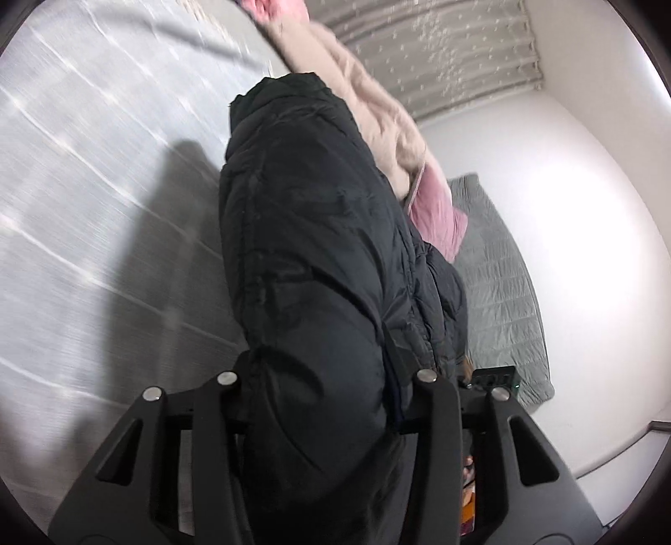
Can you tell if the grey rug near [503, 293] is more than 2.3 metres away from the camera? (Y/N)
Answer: N
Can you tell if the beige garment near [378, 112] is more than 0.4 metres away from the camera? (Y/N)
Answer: Y
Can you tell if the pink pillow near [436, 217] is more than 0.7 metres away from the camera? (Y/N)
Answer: Y
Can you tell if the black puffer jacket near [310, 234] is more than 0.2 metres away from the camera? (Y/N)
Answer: N
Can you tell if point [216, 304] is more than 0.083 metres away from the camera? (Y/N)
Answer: Y
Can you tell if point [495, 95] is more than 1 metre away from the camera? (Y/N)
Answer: Y
